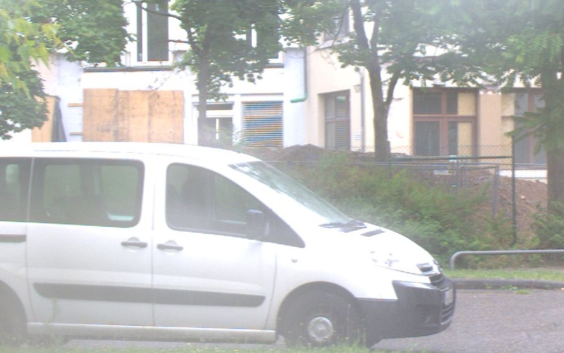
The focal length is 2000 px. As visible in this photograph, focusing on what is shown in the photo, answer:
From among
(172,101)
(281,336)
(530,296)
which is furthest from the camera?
(172,101)

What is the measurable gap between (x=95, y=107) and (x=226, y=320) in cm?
5185

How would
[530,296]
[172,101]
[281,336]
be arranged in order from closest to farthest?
[281,336]
[530,296]
[172,101]

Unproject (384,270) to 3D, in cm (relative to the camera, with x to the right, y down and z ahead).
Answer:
(86, 78, 1667)

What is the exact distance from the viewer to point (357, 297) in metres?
16.8

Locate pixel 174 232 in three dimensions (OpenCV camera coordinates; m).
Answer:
(-0.92, 0.47, 17.07)

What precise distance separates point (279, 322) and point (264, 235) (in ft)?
2.42

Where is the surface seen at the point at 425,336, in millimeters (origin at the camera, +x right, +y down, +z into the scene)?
(1203, 1334, 16732)

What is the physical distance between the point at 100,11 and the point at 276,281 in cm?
1721

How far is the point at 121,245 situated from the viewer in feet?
56.3

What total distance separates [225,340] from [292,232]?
1.09 metres

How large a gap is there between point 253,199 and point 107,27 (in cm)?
1656

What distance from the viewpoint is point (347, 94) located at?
65.1 meters

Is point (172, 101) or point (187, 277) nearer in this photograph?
point (187, 277)

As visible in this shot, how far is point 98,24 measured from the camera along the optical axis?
3296cm

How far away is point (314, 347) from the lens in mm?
16256

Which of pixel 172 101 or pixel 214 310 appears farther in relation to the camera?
pixel 172 101

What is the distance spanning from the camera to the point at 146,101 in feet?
223

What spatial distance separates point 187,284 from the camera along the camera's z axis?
17015 mm

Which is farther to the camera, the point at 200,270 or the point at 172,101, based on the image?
the point at 172,101

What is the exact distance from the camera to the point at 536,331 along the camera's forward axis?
1982 cm

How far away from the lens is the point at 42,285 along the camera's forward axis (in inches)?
681

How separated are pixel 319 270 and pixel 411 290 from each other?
0.80m
